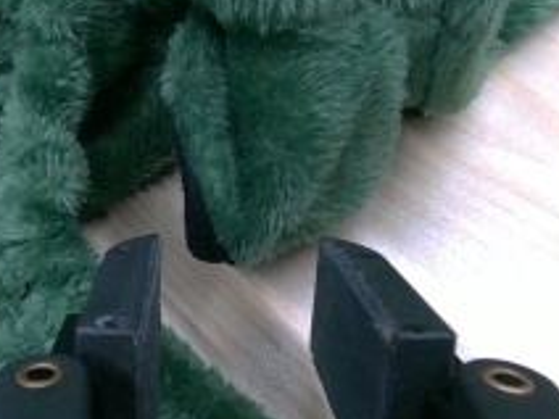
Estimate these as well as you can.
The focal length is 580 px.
3D dist the spot at <32, 285> to the cloth at <270, 122>: 55 millimetres.
less depth (the cloth at <270, 122> vs the spot at <127, 217>): The cloth at <270, 122>.
spatial distance the spot at <3, 293> to the spot at <109, 359>: 39 millimetres.
less depth (the spot at <109, 359> vs the spot at <32, 285>): The spot at <109, 359>.
